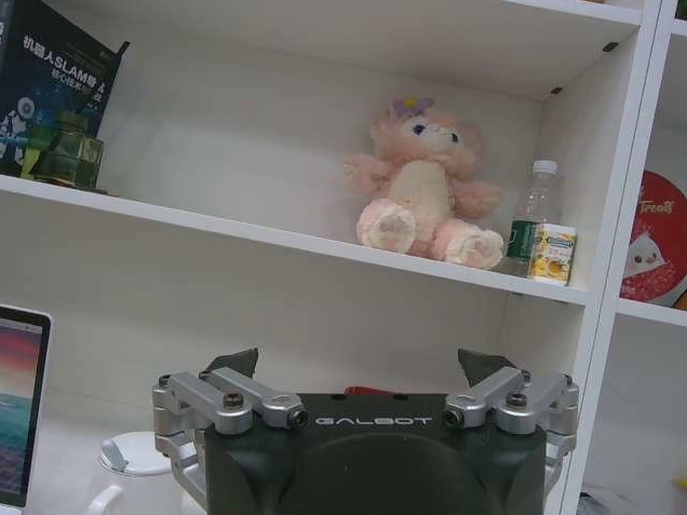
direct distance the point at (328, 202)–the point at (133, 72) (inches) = 16.5
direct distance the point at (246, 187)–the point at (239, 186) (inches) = 0.5
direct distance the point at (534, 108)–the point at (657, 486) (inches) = 27.9
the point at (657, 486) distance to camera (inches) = 29.6
